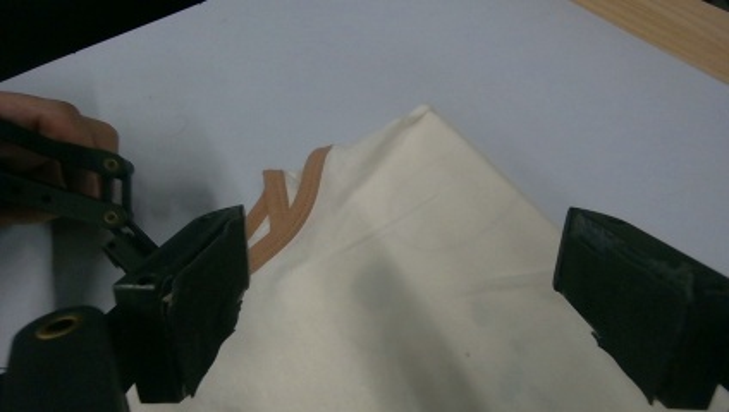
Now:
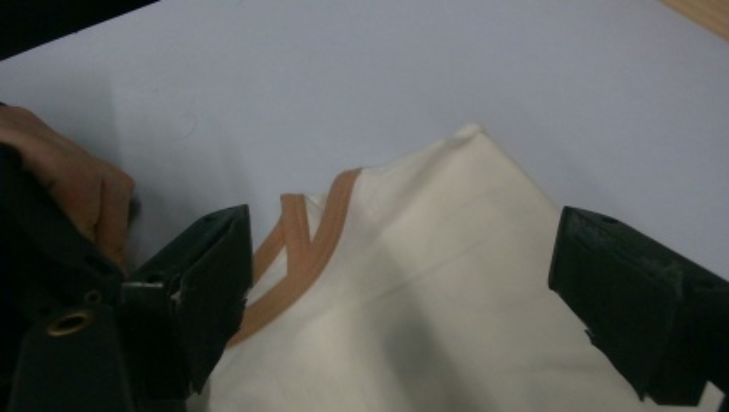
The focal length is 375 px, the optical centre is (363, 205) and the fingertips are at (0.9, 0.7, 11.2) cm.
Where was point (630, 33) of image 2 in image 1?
[556, 30]
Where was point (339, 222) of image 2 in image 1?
[314, 189]
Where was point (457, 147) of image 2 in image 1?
[411, 125]
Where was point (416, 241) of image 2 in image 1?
[380, 200]
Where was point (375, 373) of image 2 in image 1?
[346, 306]
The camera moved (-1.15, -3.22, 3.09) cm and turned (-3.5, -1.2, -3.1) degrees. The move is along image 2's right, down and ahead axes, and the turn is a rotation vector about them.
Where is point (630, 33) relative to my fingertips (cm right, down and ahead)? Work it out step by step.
Same point in image 1: (556, 30)
Lens distortion: small
Corrected for the turn = (556, 30) rotated by (3.5, 1.2, 3.1) degrees = (582, 11)
Disparity in x = 582 − 630 = -48 px
Pixels from centre = 582 − 363 = 219 px
Depth = (focal length × move right − pixels from centre × move ahead) / disparity = (375 × (-1.15) − 219 × 3.09) / (-48) = (-431.25 − 676.71) / (-48) = -1107.96 / (-48) = 23.1 cm
Right of the camera ≈ 16.6 cm
Down from the camera ≈ -10.7 cm
Offset = (right, down, depth) − fingertips = (16.6, -10.7, 23.1) − (0.9, 0.7, 11.2) = (15.7, -11.4, 11.9) cm
Between the fingers? no
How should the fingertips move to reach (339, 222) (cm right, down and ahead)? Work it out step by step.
Same point in image 1: (314, 189)
Lens distortion: small
Corrected for the turn = (314, 189) rotated by (3.5, 1.2, 3.1) degrees = (323, 164)
Disparity in y = 164 − 222 = -58 px
Pixels from centre = 164 − 205 = -41 px
Depth = (focal length × move down − pixels from centre × move ahead) / disparity = (375 × (-3.22) − (-41) × 3.09) / (-58) = (-1207.5 − (-126.69)) / (-58) = -1080.81 / (-58) = 18.6 cm
Right of the camera = (x − centre x) × depth / focal length = (339 − 363) × 18.6 / 375 = -1.2 cm
Down from the camera = (y − centre y) × depth / focal length = (222 − 205) × 18.6 / 375 = 0.8 cm
Offset = (right, down, depth) − fingertips = (-1.2, 0.8, 18.6) − (0.9, 0.7, 11.2) = (-2.1, 0.1, 7.4) cm
Between the fingers? no
